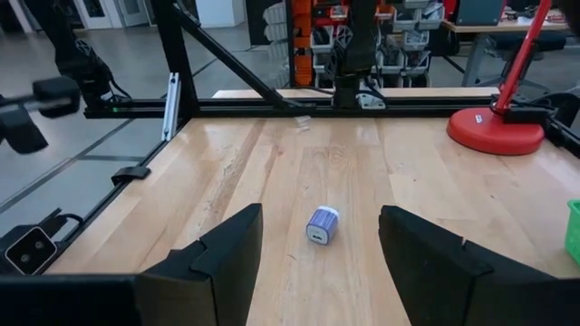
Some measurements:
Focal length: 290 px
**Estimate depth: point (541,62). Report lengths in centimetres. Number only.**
315.4

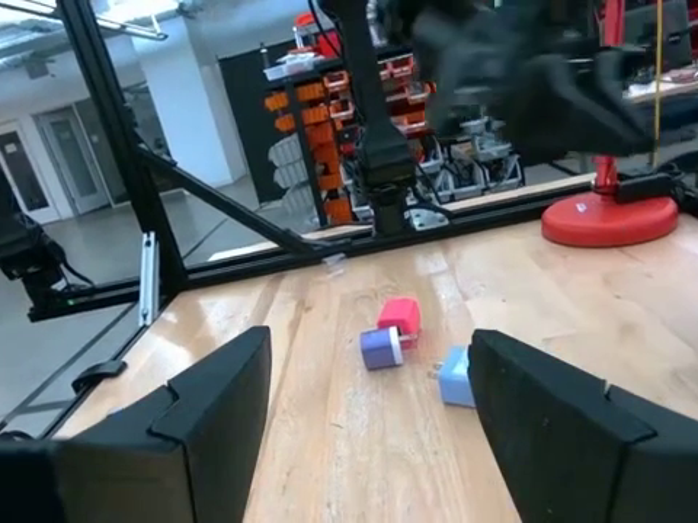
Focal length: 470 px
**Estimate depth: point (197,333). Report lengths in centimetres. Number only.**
58.5

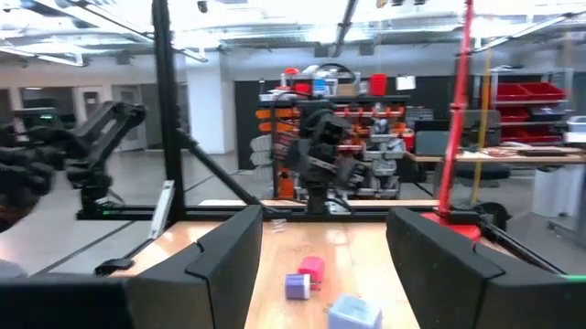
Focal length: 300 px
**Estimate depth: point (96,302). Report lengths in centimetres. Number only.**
3.5

